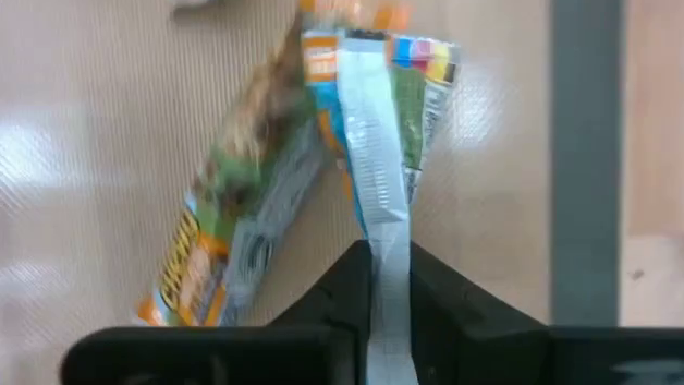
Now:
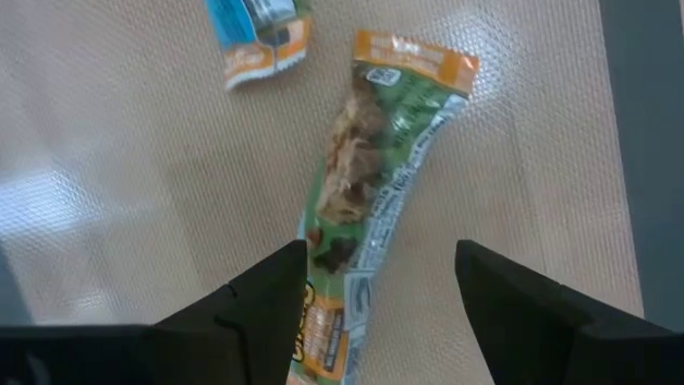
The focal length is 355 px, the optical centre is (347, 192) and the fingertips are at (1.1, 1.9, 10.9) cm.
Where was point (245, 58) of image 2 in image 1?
out of view
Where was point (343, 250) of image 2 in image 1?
[237, 188]
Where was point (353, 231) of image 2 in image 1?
[252, 172]
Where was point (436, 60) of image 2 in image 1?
[375, 9]
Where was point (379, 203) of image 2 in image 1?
[292, 151]
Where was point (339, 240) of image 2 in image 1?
[235, 179]
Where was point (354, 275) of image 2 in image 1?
[251, 228]
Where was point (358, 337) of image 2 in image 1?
[242, 296]
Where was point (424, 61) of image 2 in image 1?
[361, 11]
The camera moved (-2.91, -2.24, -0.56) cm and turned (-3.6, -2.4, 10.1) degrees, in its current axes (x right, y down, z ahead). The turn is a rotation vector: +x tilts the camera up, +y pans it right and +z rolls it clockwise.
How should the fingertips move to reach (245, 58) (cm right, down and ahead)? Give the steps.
Same point in image 1: out of view, so can't triangulate
Estimated depth ≈ 12.9 cm
Right of the camera = (x - centre x) * depth / focal length = (245 - 347) * 12.9 / 355 = -3.7 cm
Down from the camera = (y - centre y) * depth / focal length = (58 - 192) * 12.9 / 355 = -4.9 cm
From the fingertips = (right, down, depth) - fingertips = (-3.7, -4.9, 12.9) - (1.1, 1.9, 10.9) = (-4.8, -6.8, 2.0) cm
Would closing now pinch that exact spot? no
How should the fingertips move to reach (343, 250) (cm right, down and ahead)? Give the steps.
Same point in image 1: (237, 188)
Lens distortion: small
Corrected for the turn = (237, 188) rotated by (3.6, 2.4, -10.1) degrees = (252, 184)
Disparity in x = 252 - 343 = -91 px
Pixels from centre = 252 - 347 = -95 px
Depth = (focal length * move right - pixels from centre * move ahead) / disparity = (355 * (-2.91) - (-95) * (-0.56)) / (-91) = (-1033.05 - 53.2) / (-91) = -1086.25 / (-91) = 11.9 cm
Right of the camera = (x - centre x) * depth / focal length = (343 - 347) * 11.9 / 355 = -0.1 cm
Down from the camera = (y - centre y) * depth / focal length = (250 - 192) * 11.9 / 355 = 1.9 cm
From the fingertips = (right, down, depth) - fingertips = (-0.1, 1.9, 11.9) - (1.1, 1.9, 10.9) = (-1.2, 0.0, 1.0) cm
Would closing now pinch that exact spot? maybe
